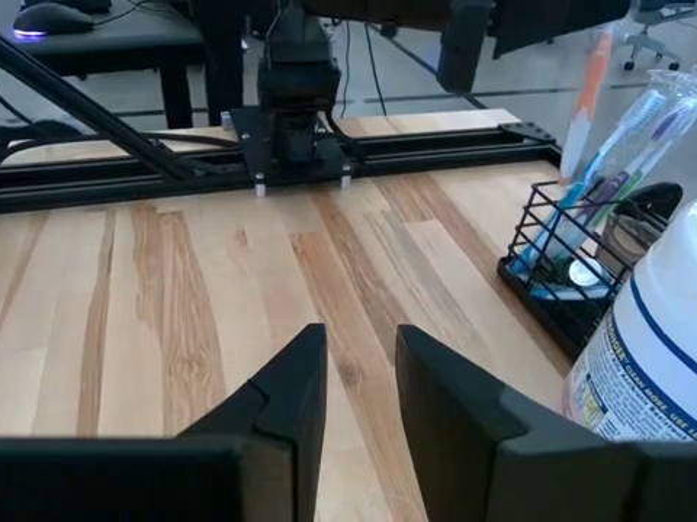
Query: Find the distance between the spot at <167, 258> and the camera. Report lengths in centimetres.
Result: 45
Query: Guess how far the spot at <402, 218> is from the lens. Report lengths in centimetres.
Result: 55
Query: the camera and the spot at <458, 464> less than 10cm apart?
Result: yes
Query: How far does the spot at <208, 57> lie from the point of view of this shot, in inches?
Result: 34
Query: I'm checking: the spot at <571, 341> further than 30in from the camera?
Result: no
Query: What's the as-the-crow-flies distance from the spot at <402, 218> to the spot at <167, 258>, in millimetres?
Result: 261
